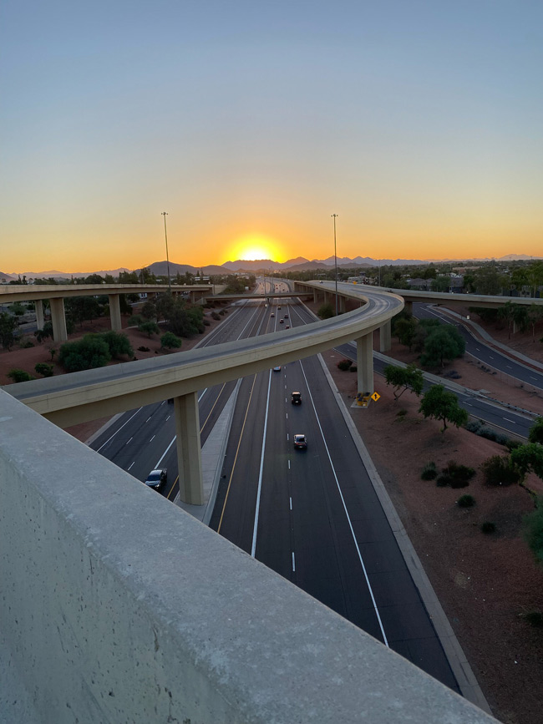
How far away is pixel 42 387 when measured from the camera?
60.1ft

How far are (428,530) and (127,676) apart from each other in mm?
20769

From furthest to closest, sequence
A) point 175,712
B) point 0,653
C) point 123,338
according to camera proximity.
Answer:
point 123,338
point 0,653
point 175,712

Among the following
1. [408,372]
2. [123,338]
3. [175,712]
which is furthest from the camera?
[123,338]

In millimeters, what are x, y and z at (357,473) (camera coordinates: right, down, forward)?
(4393, 5688, 26547)

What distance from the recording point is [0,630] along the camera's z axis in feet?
13.3

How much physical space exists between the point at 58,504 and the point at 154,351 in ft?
207

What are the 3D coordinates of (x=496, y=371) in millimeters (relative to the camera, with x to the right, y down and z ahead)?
(21962, 896, 50969)

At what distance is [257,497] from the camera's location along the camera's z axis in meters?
24.3

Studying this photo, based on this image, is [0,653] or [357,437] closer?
[0,653]

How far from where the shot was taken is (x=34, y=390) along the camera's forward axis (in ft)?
59.2

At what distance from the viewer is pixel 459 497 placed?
23172 mm

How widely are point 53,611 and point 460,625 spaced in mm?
15746

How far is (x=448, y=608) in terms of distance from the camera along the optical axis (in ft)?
53.7

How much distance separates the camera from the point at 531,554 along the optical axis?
1800cm

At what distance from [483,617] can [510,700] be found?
9.63 feet

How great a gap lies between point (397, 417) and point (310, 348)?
854 cm

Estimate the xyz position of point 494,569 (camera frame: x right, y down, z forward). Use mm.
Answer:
(7683, 7179, 18031)

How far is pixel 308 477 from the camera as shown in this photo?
26.3m

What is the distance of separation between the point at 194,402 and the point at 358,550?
9.32 meters

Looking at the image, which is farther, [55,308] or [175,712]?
[55,308]

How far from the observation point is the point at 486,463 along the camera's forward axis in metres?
24.6

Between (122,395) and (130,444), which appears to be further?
(130,444)
